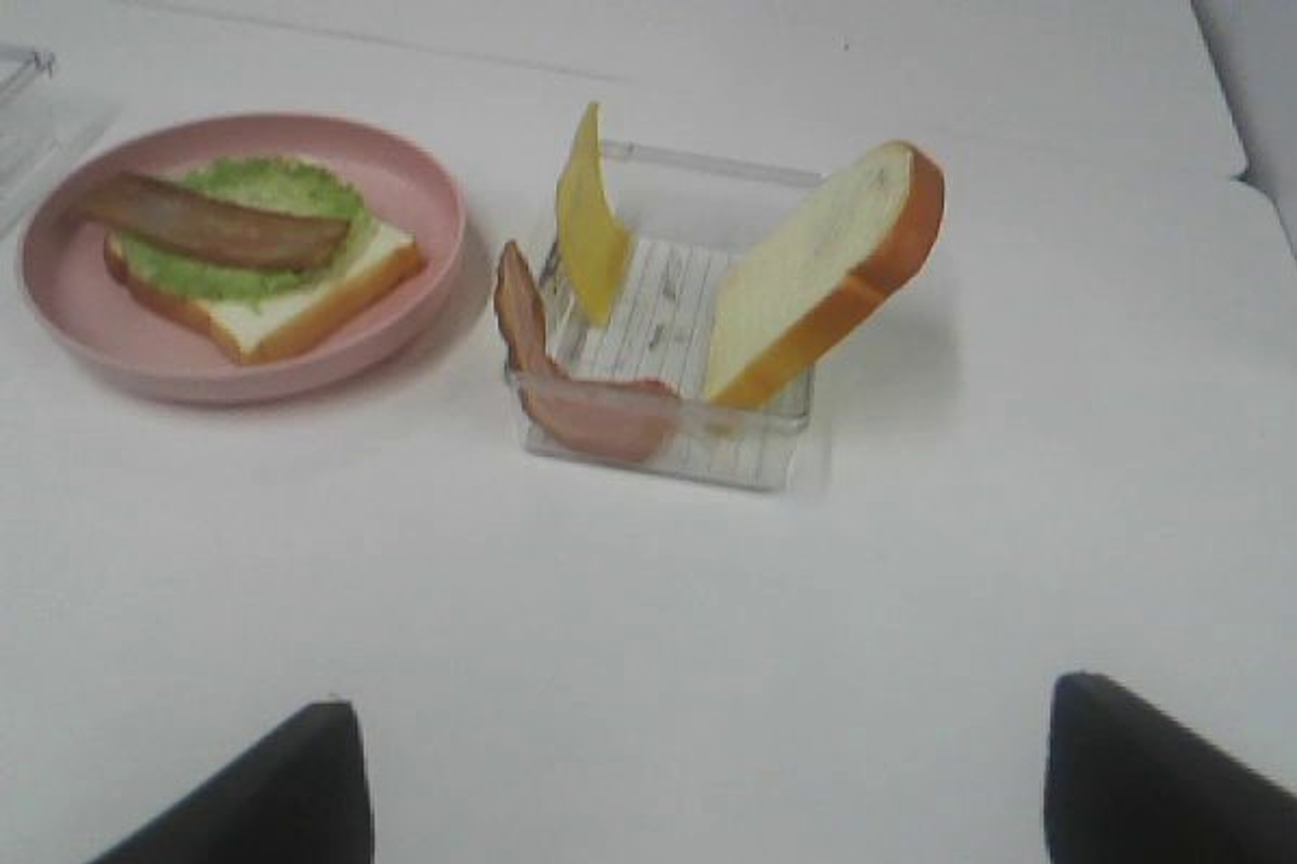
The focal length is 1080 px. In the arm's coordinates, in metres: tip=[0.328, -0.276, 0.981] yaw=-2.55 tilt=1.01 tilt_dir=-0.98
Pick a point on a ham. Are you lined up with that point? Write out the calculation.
Ham: pixel (596, 414)
Going straight down, the gripper lands: below the image
Gap right in the image ≈ -0.034 m
Gap up in the image ≈ 0.256 m
Image right, in the arm's axes = (cos(yaw), sin(yaw)) = (cos(-2.55), sin(-2.55)) = (-0.830, -0.558)
Image up, in the arm's axes = (-sin(yaw), cos(yaw)) = (0.558, -0.830)
Move = gap right × image right + gap up × image up = -0.034 × (-0.830, -0.558) + 0.256 × (0.558, -0.830) = (0.171, -0.194) m
New position = tip + move = (0.328, -0.276) + (0.171, -0.194) = (0.499, -0.470) m
Distance to move = √(0.171² + (-0.194)²) = 0.259 m
Lined up (within 0.02 m)? 0.259 ≥ 0.02, so no
